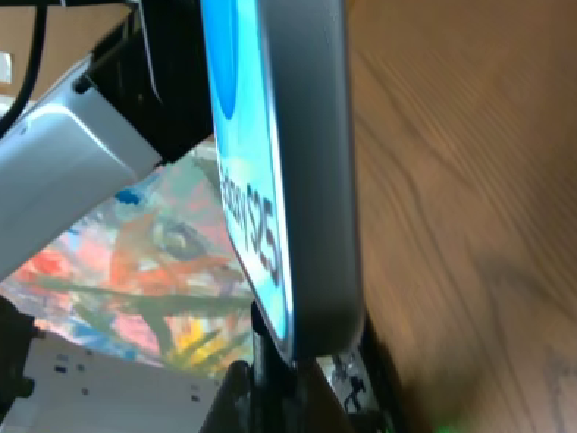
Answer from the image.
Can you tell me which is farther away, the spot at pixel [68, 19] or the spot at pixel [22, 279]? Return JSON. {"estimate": "spot at pixel [22, 279]"}
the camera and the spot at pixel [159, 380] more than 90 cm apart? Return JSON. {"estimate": false}
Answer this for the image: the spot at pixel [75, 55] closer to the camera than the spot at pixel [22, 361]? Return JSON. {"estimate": false}
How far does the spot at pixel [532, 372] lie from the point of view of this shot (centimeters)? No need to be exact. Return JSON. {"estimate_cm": 36}
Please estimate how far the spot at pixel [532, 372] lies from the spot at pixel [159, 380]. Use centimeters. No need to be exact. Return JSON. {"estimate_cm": 28}
